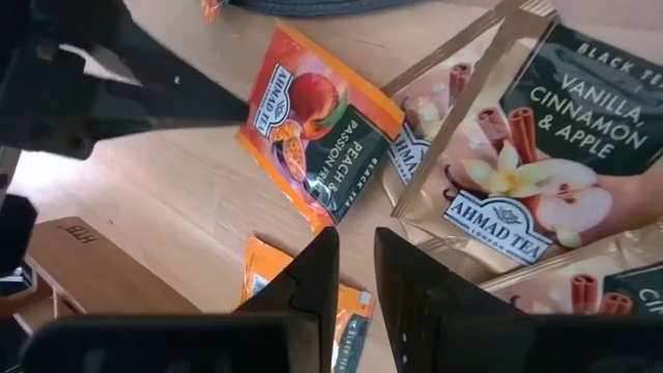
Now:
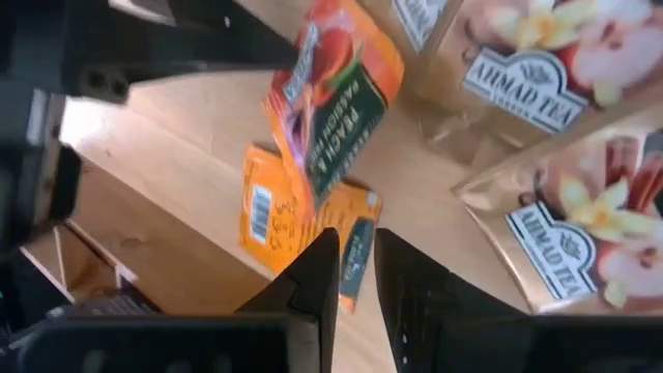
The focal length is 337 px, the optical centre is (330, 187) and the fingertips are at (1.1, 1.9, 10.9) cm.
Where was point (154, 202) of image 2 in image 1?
[153, 273]
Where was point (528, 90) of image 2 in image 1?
[501, 228]
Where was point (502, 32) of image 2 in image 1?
[477, 180]
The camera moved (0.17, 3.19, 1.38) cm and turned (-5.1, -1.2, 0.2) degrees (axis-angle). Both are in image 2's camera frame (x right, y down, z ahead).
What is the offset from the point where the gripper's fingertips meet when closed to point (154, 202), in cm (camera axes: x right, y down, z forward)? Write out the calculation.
In image 1: (153, 273)
Lens distortion: small
Corrected for the turn = (153, 273) rotated by (5.1, 1.2, -0.2) degrees = (165, 242)
Disparity in y = 242 - 202 = 40 px
Pixels from centre = 242 - 187 = 55 px
Depth = (focal length * move down - pixels from centre * move ahead) / disparity = (337 * 3.19 - 55 * 1.38) / 40 = (1075.03 - 75.9) / 40 = 999.13 / 40 = 25.0 cm
Right of the camera = (x - centre x) * depth / focal length = (154 - 330) * 25.0 / 337 = -13.1 cm
Down from the camera = (y - centre y) * depth / focal length = (202 - 187) * 25.0 / 337 = 1.1 cm
Offset = (right, down, depth) - fingertips = (-13.1, 1.1, 25.0) - (1.1, 1.9, 10.9) = (-14.2, -0.8, 14.1) cm
Between the fingers? no
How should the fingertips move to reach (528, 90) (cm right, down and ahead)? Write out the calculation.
In image 1: (501, 228)
Lens distortion: small
Corrected for the turn = (501, 228) rotated by (5.1, 1.2, -0.2) degrees = (509, 197)
Disparity in y = 197 - 90 = 107 px
Pixels from centre = 197 - 187 = 10 px
Depth = (focal length * move down - pixels from centre * move ahead) / disparity = (337 * 3.19 - 10 * 1.38) / 107 = (1075.03 - 13.8) / 107 = 1061.23 / 107 = 9.9 cm
Right of the camera = (x - centre x) * depth / focal length = (528 - 330) * 9.9 / 337 = 5.8 cm
Down from the camera = (y - centre y) * depth / focal length = (90 - 187) * 9.9 / 337 = -2.8 cm
Offset = (right, down, depth) - fingertips = (5.8, -2.8, 9.9) - (1.1, 1.9, 10.9) = (4.7, -4.7, -1.0) cm
Between the fingers? no
